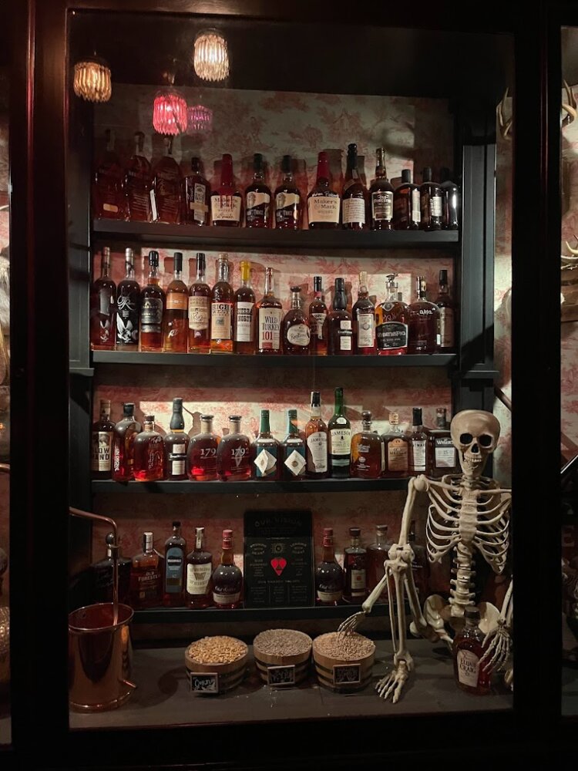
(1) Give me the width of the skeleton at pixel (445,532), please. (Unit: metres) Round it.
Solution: 0.30 metres
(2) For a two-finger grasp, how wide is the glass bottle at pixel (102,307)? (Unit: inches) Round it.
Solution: 3 inches
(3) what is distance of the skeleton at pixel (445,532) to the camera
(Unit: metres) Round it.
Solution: 2.15 metres
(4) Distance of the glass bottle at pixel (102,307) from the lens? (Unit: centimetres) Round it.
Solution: 220 centimetres
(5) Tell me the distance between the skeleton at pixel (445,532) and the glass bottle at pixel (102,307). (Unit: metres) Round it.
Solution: 1.18 metres
